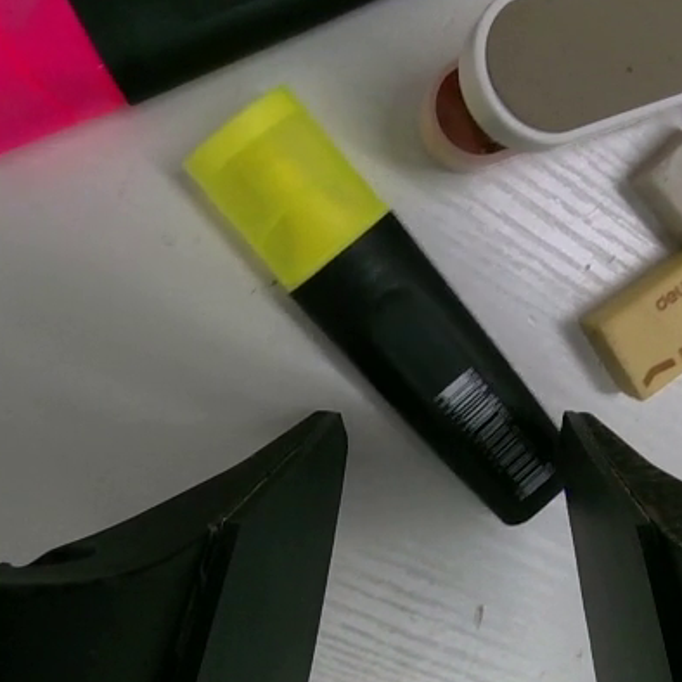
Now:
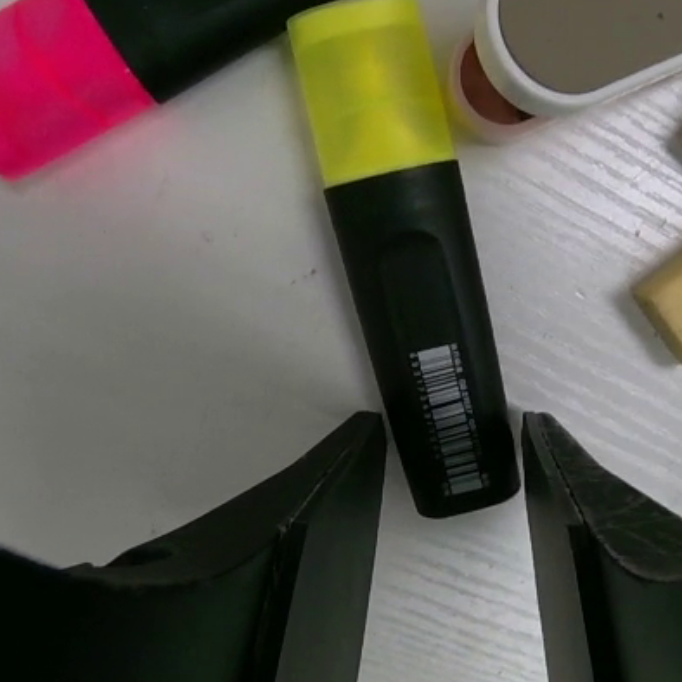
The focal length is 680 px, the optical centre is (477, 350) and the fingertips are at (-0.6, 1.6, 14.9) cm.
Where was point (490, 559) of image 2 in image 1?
[431, 576]
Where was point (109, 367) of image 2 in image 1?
[53, 369]
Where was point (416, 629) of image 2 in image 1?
[352, 645]
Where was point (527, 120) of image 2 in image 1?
[495, 152]
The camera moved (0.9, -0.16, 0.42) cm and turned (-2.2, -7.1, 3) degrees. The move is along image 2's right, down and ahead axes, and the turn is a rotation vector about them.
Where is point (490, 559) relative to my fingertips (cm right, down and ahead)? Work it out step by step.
Same point in image 1: (431, 576)
Lens distortion: small
Without the rotation = (431, 576) rotated by (2.2, 7.1, -3) degrees = (526, 547)
Parallax in x = 526 − 490 = 36 px
Pixels from centre = 526 − 477 = 49 px
Depth = (focal length × move right − pixels from centre × move ahead) ÷ parallax = (680 × 0.9 − 49 × 0.42) ÷ 36 = (612 − 20.58) ÷ 36 = 591.42 ÷ 36 = 16.4 cm
Right of the camera = (x − centre x) × depth ÷ focal length = (490 − 477) × 16.4 ÷ 680 = 0.3 cm
Down from the camera = (y − centre y) × depth ÷ focal length = (559 − 350) × 16.4 ÷ 680 = 5.0 cm
From the fingertips = (right, down, depth) − fingertips = (0.3, 5.0, 16.4) − (-0.6, 1.6, 14.9) = (0.9, 3.4, 1.5) cm
Would the fingertips close on that exact spot? no
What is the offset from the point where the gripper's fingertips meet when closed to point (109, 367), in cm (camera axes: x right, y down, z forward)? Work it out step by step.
Same point in image 1: (53, 369)
Lens distortion: small
Without the rotation = (53, 369) rotated by (2.2, 7.1, -3) degrees = (163, 361)
Parallax in x = 163 − 109 = 54 px
Pixels from centre = 163 − 477 = -314 px
Depth = (focal length × move right − pixels from centre × move ahead) ÷ parallax = (680 × 0.9 − (-314) × 0.42) ÷ 54 = (612 − (-131.88)) ÷ 54 = 743.88 ÷ 54 = 13.8 cm
Right of the camera = (x − centre x) × depth ÷ focal length = (109 − 477) × 13.8 ÷ 680 = -7.5 cm
Down from the camera = (y − centre y) × depth ÷ focal length = (367 − 350) × 13.8 ÷ 680 = 0.3 cm
From the fingertips = (right, down, depth) − fingertips = (-7.5, 0.3, 13.8) − (-0.6, 1.6, 14.9) = (-6.9, -1.3, -1.1) cm
Would the fingertips close on that exact spot? no
